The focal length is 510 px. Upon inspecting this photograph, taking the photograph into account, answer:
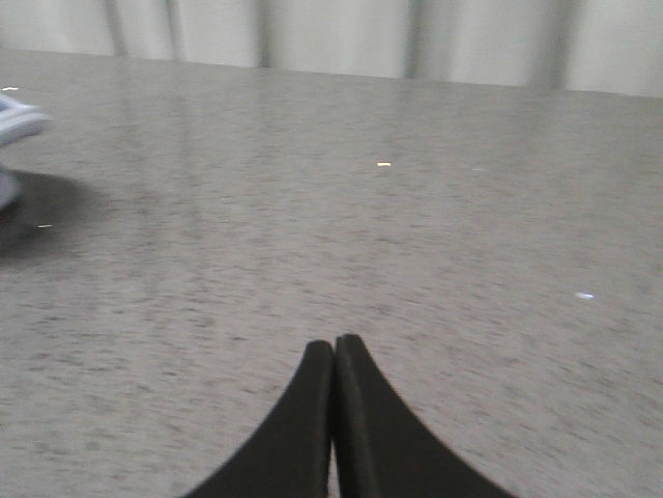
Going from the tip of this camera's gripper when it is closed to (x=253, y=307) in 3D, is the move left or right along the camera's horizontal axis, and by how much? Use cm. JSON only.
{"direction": "left", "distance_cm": 4.4}

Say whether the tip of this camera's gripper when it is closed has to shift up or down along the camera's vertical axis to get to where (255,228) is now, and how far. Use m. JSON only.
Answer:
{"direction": "up", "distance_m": 0.038}

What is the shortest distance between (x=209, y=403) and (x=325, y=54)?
0.447m

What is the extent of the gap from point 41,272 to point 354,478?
0.273 m

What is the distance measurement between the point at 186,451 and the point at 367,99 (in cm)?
39.8

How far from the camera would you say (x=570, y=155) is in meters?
0.421

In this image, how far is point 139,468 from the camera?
0.194 metres

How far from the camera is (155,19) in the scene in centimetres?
57.2

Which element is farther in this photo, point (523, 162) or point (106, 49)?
point (106, 49)

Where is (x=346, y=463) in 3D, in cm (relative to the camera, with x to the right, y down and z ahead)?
(0.2, 3.9, 8.9)

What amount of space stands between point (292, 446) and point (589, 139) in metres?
0.453

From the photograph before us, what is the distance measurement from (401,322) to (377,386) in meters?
0.174

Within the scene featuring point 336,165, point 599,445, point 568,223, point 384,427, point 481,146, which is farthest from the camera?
point 481,146

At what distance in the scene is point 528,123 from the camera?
1.545 feet

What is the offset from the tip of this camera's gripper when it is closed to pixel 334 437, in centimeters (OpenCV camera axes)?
(-0.1, 0.4, -2.5)

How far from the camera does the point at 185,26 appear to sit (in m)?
0.570

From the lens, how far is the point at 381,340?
0.250 meters

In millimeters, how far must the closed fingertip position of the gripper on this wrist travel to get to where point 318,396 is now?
31

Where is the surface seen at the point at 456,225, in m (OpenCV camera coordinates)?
(0.079, -0.008, 0.333)

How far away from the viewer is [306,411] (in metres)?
0.082

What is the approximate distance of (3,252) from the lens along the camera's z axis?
0.300 meters

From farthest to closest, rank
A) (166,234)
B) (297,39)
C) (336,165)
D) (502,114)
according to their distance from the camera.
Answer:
(297,39)
(502,114)
(336,165)
(166,234)

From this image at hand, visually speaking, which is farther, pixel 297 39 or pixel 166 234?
pixel 297 39

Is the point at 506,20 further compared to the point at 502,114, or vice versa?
the point at 506,20

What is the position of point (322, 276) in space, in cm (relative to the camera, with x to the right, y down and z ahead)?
(-0.7, 2.2, 28.8)

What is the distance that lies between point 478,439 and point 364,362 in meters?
0.134

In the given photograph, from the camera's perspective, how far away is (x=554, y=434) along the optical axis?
21.1 cm
